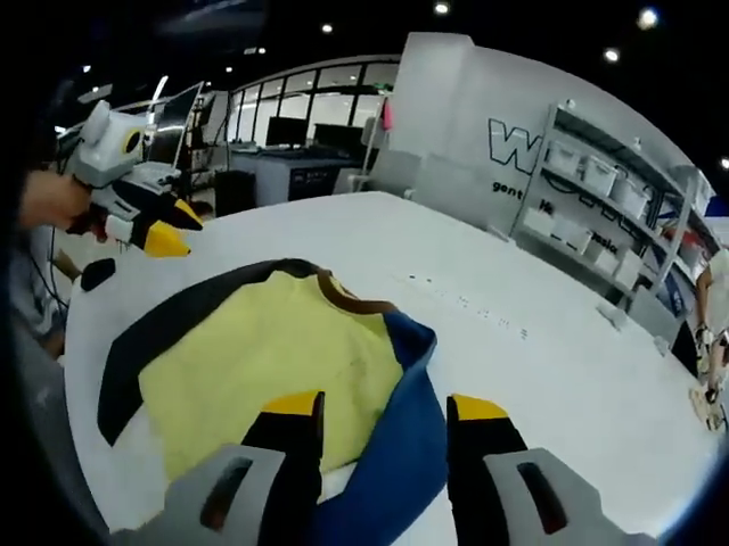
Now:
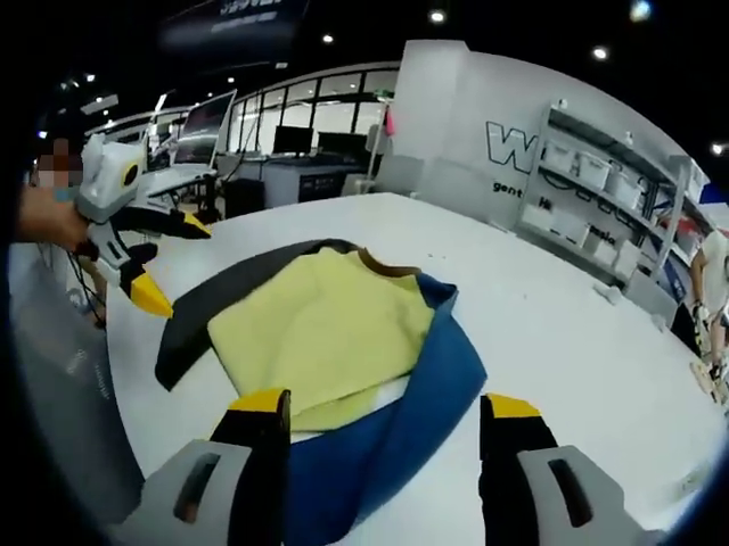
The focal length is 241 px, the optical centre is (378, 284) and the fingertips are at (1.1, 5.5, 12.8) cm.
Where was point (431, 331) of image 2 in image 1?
[390, 402]
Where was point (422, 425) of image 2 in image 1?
[370, 519]
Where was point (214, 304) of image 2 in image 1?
[149, 350]
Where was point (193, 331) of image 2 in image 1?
[126, 381]
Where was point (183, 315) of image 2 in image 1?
[119, 361]
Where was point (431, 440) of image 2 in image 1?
[380, 536]
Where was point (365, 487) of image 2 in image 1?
out of view
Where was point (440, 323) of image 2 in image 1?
[406, 386]
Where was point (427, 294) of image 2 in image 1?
[397, 340]
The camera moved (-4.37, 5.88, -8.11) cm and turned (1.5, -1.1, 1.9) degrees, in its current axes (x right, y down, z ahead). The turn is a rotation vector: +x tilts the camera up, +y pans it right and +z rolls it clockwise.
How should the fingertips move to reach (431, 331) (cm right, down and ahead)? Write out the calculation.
In image 1: (390, 402)
Lens distortion: too large to triangulate
Estimated depth ~ 26.4 cm
Right of the camera ~ 5.9 cm
Down from the camera ~ 5.3 cm
Offset = (right, down, depth) - fingertips = (5.9, 5.3, 26.4) - (1.1, 5.5, 12.8) = (4.8, -0.2, 13.6) cm
If I closed now, would that point be between the fingertips? no
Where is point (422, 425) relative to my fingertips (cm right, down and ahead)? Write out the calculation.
In image 1: (370, 519)
Lens distortion: too large to triangulate
Estimated depth ~ 18.2 cm
Right of the camera ~ 3.8 cm
Down from the camera ~ 12.4 cm
Offset = (right, down, depth) - fingertips = (3.8, 12.4, 18.2) - (1.1, 5.5, 12.8) = (2.7, 6.9, 5.4) cm
If I closed now, would that point be between the fingertips? no
